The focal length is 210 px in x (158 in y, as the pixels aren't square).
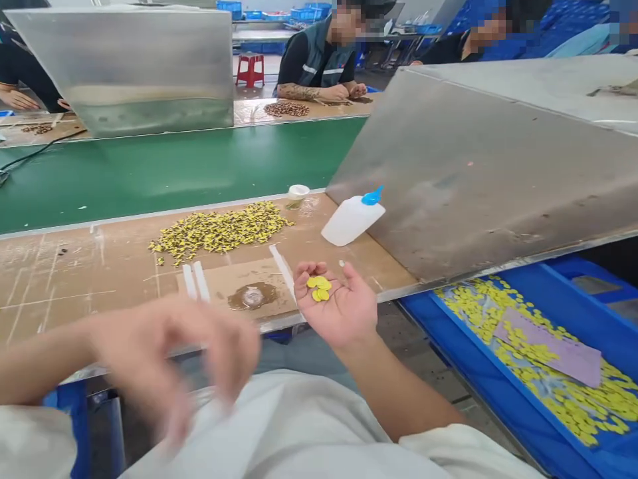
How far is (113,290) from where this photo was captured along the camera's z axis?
0.308 meters

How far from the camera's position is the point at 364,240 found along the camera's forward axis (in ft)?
1.917

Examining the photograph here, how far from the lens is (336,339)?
27.4 cm

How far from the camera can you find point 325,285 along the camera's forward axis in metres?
0.311

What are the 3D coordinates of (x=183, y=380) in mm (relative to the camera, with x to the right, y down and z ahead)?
(-68, 99, 93)

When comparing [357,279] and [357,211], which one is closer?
[357,279]

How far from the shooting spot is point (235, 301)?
382 millimetres

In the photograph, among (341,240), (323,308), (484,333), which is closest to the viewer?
(323,308)

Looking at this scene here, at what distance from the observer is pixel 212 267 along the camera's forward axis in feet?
1.340

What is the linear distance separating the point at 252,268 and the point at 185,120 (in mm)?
877

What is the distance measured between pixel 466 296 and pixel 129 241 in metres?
1.042

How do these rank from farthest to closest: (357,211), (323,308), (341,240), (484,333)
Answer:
(484,333) → (341,240) → (357,211) → (323,308)

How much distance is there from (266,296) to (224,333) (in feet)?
1.013

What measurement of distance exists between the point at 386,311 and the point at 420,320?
614 millimetres

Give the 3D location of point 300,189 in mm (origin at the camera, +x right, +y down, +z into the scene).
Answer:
(-48, -165, 542)

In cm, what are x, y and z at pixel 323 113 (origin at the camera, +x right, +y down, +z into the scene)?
(1.7, -85.1, 114.2)

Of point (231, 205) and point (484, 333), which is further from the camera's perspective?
point (484, 333)

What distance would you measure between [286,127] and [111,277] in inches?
44.63

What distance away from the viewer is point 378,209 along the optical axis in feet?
1.513

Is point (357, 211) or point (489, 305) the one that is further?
point (489, 305)

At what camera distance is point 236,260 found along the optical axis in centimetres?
43.6

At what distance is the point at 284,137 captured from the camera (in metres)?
1.058

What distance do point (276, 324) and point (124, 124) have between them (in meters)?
1.034
